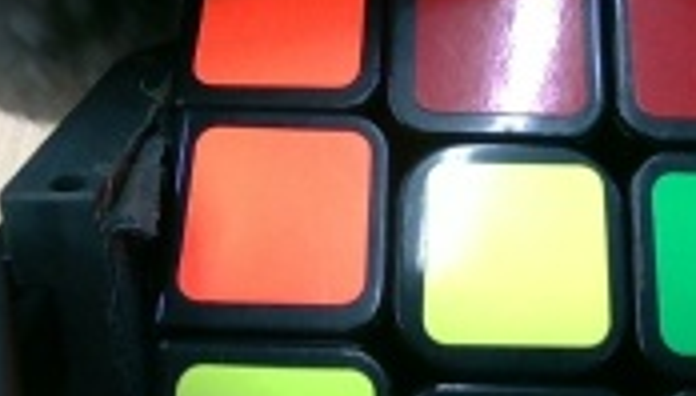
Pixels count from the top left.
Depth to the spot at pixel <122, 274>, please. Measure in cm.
7.9
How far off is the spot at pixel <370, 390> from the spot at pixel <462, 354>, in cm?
0.9
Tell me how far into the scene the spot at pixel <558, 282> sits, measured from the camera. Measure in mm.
78
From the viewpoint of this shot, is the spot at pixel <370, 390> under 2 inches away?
Nope
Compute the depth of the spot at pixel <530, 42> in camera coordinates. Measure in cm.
8.4
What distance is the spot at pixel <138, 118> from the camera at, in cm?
8.7
